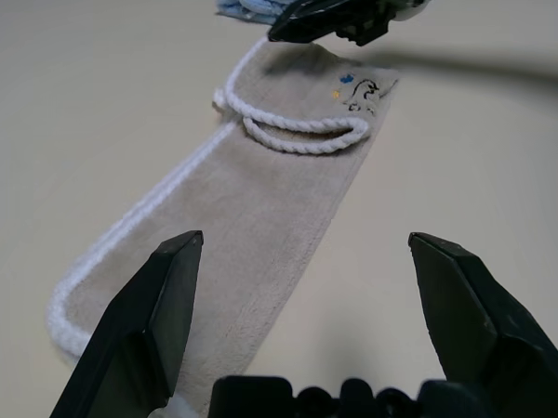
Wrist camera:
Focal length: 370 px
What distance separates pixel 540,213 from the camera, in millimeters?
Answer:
242 millimeters
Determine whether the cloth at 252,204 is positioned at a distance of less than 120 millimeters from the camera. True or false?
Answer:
false
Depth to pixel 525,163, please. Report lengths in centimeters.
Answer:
27.6 centimeters
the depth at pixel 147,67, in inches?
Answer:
16.7 inches
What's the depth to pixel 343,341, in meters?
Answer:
0.189 meters
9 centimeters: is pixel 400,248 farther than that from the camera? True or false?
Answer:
true
